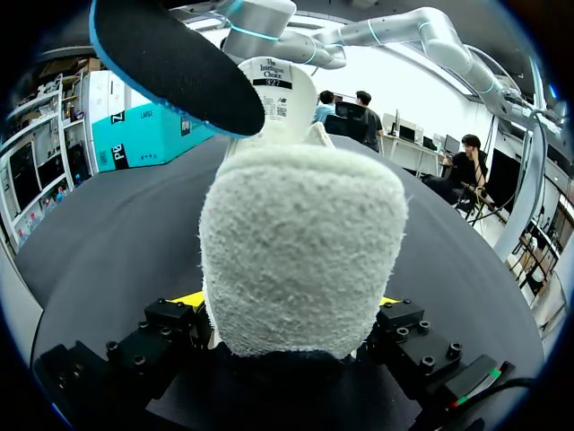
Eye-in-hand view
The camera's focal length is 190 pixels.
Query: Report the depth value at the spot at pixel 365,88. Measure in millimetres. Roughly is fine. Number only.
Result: 2479
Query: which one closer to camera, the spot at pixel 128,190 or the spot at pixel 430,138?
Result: spot at pixel 128,190
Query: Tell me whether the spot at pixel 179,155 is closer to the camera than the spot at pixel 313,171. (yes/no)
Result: No.
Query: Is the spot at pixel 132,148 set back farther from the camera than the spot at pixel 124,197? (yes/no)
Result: Yes.
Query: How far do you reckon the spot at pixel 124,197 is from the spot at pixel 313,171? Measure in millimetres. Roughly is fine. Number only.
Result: 345
